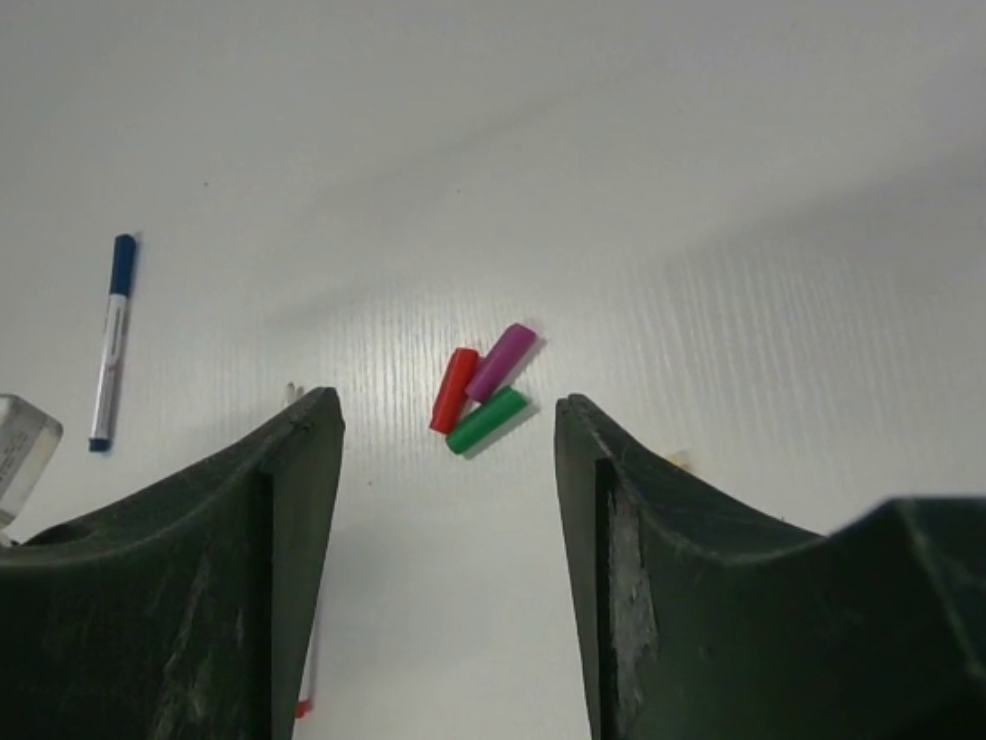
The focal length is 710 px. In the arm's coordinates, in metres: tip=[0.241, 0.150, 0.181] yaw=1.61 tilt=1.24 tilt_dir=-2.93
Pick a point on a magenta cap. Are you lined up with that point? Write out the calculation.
Magenta cap: at (520, 337)
Spot straight below the gripper: (647, 479)
Gap right in the picture: about -0.052 m
Gap up in the picture: about 0.066 m
Picture right, in the arm's axes = (cos(yaw), sin(yaw)) = (cos(1.61), sin(1.61)) = (-0.039, 0.999)
Picture up, in the arm's axes = (-sin(yaw), cos(yaw)) = (-0.999, -0.039)
Move = gap right * picture right + gap up * picture up = -0.052 * (-0.039, 0.999) + 0.066 * (-0.999, -0.039) = (-0.064, -0.055) m
Target = tip + move = (0.241, 0.150) + (-0.064, -0.055) = (0.177, 0.095) m
Length of the move = sqrt((-0.064)^2 + (-0.055)^2) = 0.084 m
Lined up (within 0.02 m)? 0.084 >= 0.02, so no
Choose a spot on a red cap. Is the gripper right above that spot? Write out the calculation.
Red cap: at (464, 362)
Spot straight below the gripper: (647, 479)
Gap right in the picture: about -0.081 m
Gap up in the picture: about 0.056 m
Picture right, in the arm's axes = (cos(yaw), sin(yaw)) = (cos(1.61), sin(1.61)) = (-0.039, 0.999)
Picture up, in the arm's axes = (-sin(yaw), cos(yaw)) = (-0.999, -0.039)
Move = gap right * picture right + gap up * picture up = -0.081 * (-0.039, 0.999) + 0.056 * (-0.999, -0.039) = (-0.053, -0.083) m
Target = tip + move = (0.241, 0.150) + (-0.053, -0.083) = (0.188, 0.067) m
Length of the move = sqrt((-0.053)^2 + (-0.083)^2) = 0.098 m
Lined up (within 0.02 m)? 0.098 >= 0.02, so no
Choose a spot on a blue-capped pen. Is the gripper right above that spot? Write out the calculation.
Blue-capped pen: at (125, 245)
Spot straight below the gripper: (647, 479)
Gap right in the picture: about -0.326 m
Gap up in the picture: about 0.160 m
Picture right, in the arm's axes = (cos(yaw), sin(yaw)) = (cos(1.61), sin(1.61)) = (-0.039, 0.999)
Picture up, in the arm's axes = (-sin(yaw), cos(yaw)) = (-0.999, -0.039)
Move = gap right * picture right + gap up * picture up = -0.326 * (-0.039, 0.999) + 0.160 * (-0.999, -0.039) = (-0.147, -0.332) m
Target = tip + move = (0.241, 0.150) + (-0.147, -0.332) = (0.094, -0.182) m
Length of the move = sqrt((-0.147)^2 + (-0.332)^2) = 0.363 m
Lined up (within 0.02 m)? 0.363 >= 0.02, so no
